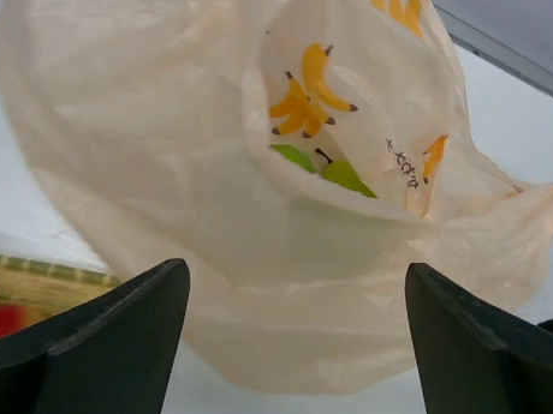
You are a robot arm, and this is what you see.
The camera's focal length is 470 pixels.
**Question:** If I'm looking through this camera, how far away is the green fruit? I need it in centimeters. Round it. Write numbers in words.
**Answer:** Thirty-three centimetres

